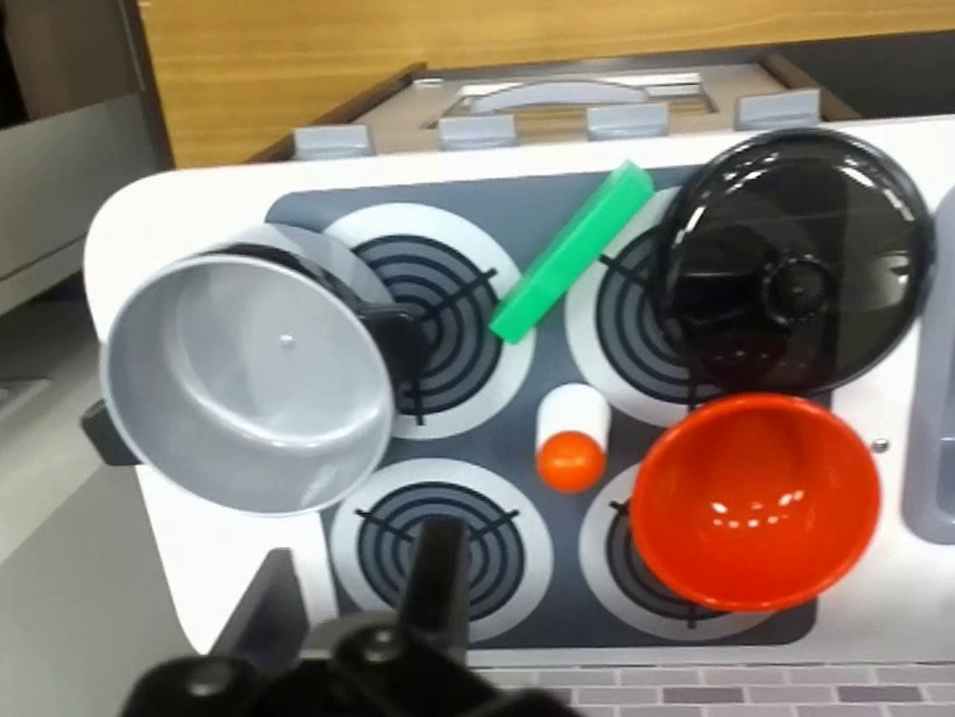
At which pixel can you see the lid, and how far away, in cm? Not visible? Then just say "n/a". 754,248, 42 centimetres
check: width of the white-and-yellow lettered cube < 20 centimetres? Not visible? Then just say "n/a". n/a
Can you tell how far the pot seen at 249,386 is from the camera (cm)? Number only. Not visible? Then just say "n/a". 49
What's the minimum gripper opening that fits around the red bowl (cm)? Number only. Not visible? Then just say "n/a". 11
